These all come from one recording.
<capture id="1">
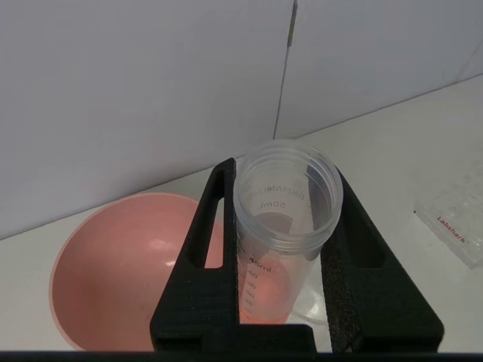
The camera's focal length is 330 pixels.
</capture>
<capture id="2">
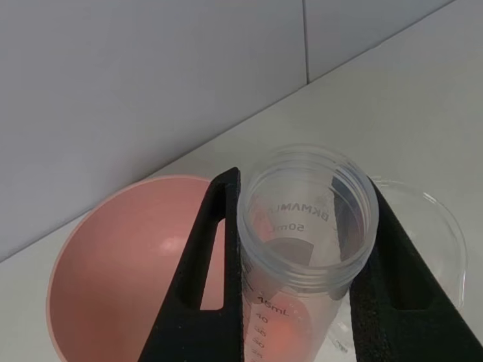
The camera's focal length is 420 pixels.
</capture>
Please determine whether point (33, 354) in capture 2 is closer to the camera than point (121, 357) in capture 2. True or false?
False.
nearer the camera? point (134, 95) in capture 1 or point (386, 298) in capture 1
Point (386, 298) in capture 1.
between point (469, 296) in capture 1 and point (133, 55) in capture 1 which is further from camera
Point (469, 296) in capture 1.
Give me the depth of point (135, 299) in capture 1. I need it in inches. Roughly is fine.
12 in.
